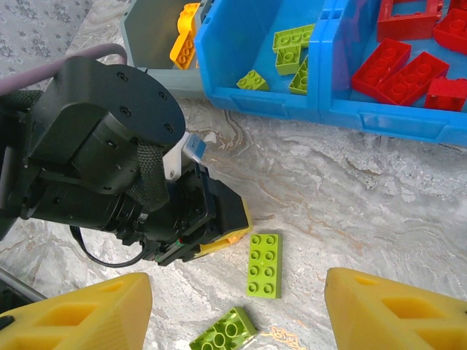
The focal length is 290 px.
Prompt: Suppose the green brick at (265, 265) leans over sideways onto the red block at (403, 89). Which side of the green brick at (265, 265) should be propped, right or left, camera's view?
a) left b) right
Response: b

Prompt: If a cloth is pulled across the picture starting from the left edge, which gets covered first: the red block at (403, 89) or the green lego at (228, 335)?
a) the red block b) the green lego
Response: b

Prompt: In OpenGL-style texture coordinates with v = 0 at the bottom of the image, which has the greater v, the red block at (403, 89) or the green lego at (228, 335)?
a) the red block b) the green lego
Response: a

